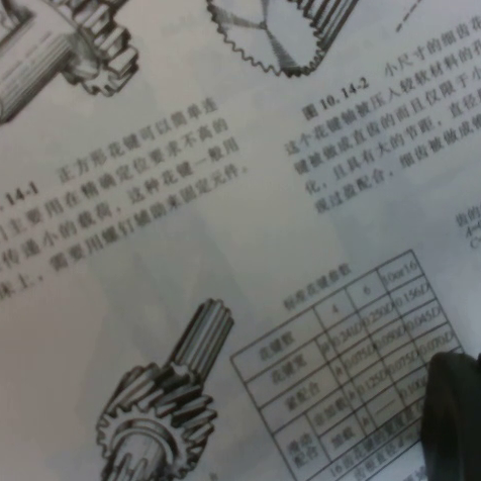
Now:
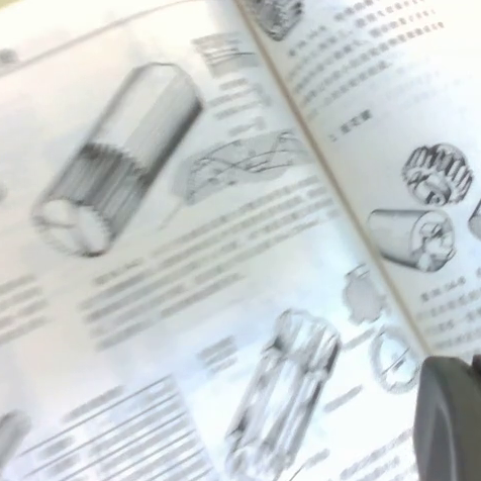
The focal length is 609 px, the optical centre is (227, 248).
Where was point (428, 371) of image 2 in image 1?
on the gripper
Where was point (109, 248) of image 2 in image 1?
[320, 61]
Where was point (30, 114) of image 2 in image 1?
out of view
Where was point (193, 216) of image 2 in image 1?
[443, 11]
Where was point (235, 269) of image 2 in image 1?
out of view
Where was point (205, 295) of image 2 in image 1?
[464, 133]
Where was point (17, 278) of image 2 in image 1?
[194, 104]
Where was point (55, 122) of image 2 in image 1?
out of view
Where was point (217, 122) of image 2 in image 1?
out of view
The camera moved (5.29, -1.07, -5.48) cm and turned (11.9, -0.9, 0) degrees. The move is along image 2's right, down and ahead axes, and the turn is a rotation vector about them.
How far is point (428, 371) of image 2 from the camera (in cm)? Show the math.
Same point in image 1: it moves with the camera, so can't triangulate
Depth ≈ 10.7 cm
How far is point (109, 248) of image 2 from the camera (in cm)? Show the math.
Same point in image 1: (320, 61)
Lens distortion: small
Without the rotation = (320, 61) rotated by (-11.9, 0.9, 0) degrees = (326, 193)
Disparity in x = 326 - 109 = 217 px
Pixels from centre = 326 - 227 = 99 px
Depth = (focal length · move right - pixels from centre · move ahead) / disparity = (609 · 5.29 - 99 · (-5.48)) / 217 = (3221.61 - (-542.52)) / 217 = 3764.13 / 217 = 17.3 cm
